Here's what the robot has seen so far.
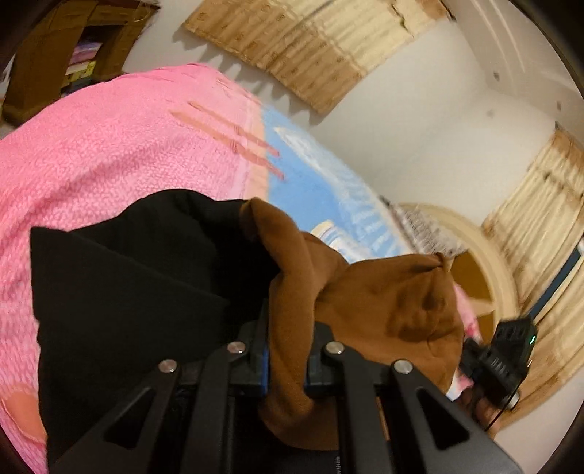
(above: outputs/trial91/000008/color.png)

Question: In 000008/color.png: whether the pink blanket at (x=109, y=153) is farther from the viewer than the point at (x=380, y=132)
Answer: No.

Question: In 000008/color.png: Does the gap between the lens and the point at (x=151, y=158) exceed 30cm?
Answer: No.

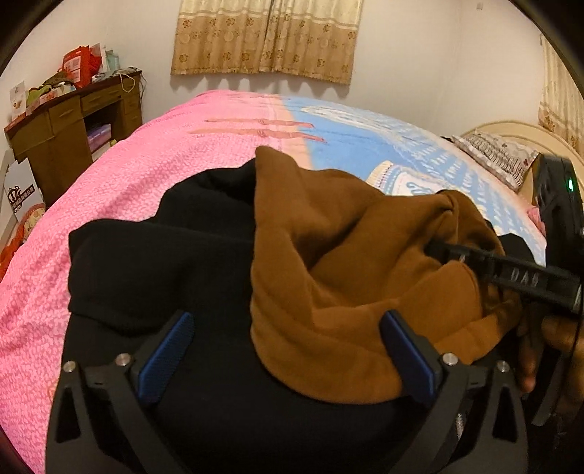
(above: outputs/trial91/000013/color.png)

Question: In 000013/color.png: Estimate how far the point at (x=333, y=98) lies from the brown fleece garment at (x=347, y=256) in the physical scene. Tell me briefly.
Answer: They're about 182.3cm apart.

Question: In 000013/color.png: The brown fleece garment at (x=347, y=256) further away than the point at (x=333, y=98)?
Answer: No.

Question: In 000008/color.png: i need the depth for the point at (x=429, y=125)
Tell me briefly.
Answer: I'd say 154.8cm.

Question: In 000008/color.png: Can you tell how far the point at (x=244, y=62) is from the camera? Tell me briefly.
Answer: Depth: 119.7cm.

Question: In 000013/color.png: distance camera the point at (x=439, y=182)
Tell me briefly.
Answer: The point at (x=439, y=182) sits about 36.3cm away.

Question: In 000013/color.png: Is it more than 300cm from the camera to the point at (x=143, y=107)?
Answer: No.

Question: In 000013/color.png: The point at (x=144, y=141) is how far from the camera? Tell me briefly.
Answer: Close to 30.9cm.

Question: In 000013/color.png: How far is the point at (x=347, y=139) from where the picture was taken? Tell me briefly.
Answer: The point at (x=347, y=139) sits about 42.1cm away.

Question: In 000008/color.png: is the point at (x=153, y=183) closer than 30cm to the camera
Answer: Yes.

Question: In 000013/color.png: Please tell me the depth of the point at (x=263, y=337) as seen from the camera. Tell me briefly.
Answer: The point at (x=263, y=337) sits about 8.1cm away.

